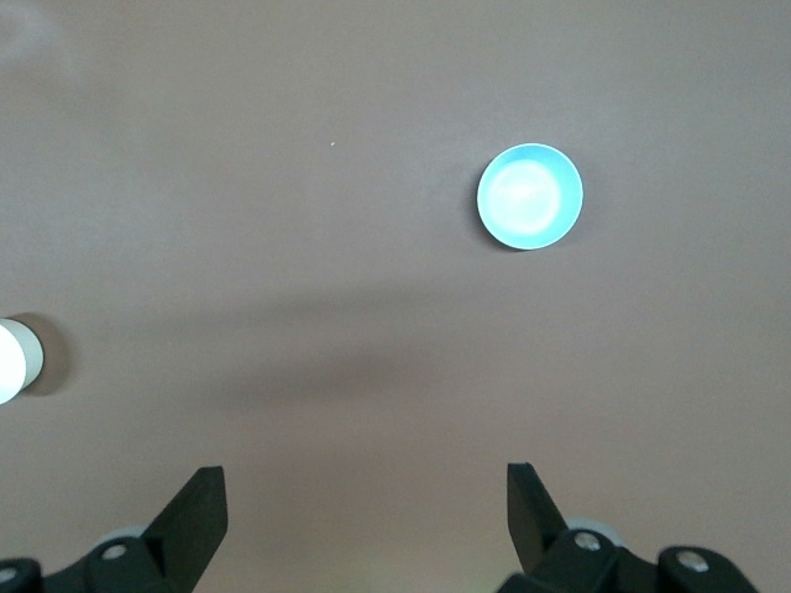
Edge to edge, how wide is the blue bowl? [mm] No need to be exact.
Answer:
120 millimetres
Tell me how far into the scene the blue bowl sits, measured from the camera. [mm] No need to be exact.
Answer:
579 millimetres
